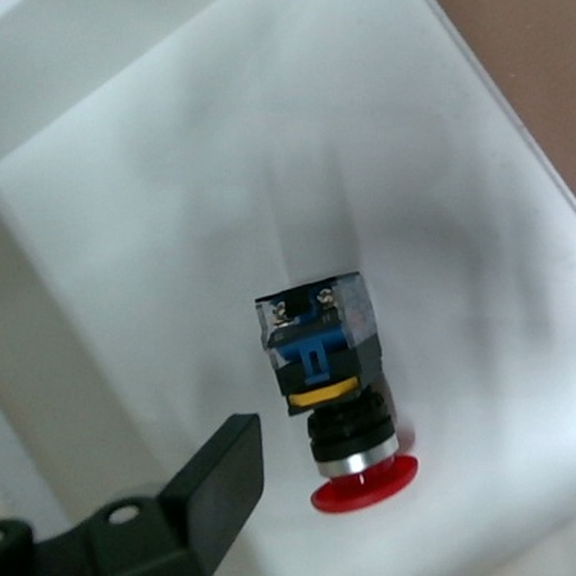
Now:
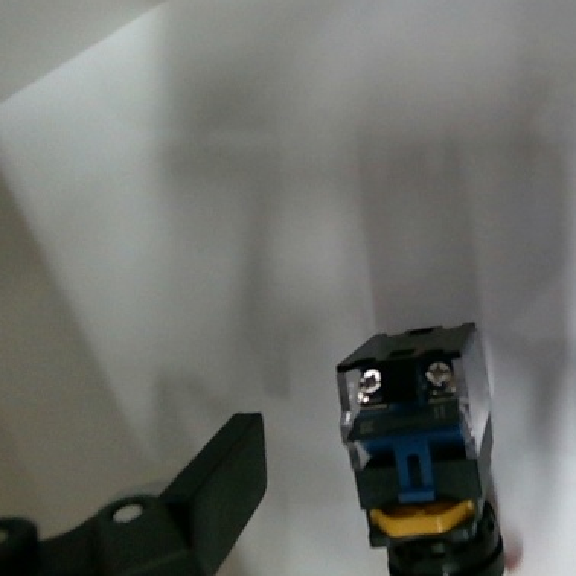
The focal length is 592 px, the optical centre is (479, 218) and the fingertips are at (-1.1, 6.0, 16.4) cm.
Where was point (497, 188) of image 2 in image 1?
[365, 177]
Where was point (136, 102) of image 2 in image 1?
[101, 149]
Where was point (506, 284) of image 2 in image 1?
[378, 244]
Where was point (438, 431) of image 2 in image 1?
[327, 332]
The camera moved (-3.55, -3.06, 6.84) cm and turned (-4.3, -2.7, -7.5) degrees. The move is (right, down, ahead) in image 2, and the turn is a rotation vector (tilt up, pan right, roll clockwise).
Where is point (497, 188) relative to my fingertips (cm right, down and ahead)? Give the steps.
Match in image 1: (365, 177)
Lens distortion: small
Corrected for the turn = (365, 177) rotated by (4.3, 2.7, 7.5) degrees = (402, 120)
Disparity in x = 402 - 497 = -95 px
Pixels from centre = 402 - 479 = -77 px
Depth = (focal length * move right - pixels from centre * move ahead) / disparity = (592 * (-3.55) - (-77) * 6.84) / (-95) = (-2101.6 - (-526.68)) / (-95) = -1574.92 / (-95) = 16.6 cm
Right of the camera = (x - centre x) * depth / focal length = (497 - 479) * 16.6 / 592 = 0.5 cm
Down from the camera = (y - centre y) * depth / focal length = (188 - 218) * 16.6 / 592 = -0.8 cm
From the fingertips = (right, down, depth) - fingertips = (0.5, -0.8, 16.6) - (-1.1, 6.0, 16.4) = (1.6, -6.8, 0.2) cm
Would closing now pinch that exact spot? no
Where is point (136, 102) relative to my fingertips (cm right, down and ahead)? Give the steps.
Match in image 1: (101, 149)
Lens distortion: small
Corrected for the turn = (101, 149) rotated by (4.3, 2.7, 7.5) degrees = (149, 60)
Disparity in y = 60 - 102 = -42 px
Pixels from centre = 60 - 218 = -158 px
Depth = (focal length * move down - pixels from centre * move ahead) / disparity = (592 * (-3.06) - (-158) * 6.84) / (-42) = (-1811.52 - (-1080.72)) / (-42) = -730.8 / (-42) = 17.4 cm
Right of the camera = (x - centre x) * depth / focal length = (136 - 479) * 17.4 / 592 = -10.1 cm
Down from the camera = (y - centre y) * depth / focal length = (102 - 218) * 17.4 / 592 = -3.4 cm
From the fingertips = (right, down, depth) - fingertips = (-10.1, -3.4, 17.4) - (-1.1, 6.0, 16.4) = (-9.0, -9.4, 1.0) cm
Would closing now pinch that exact spot? no
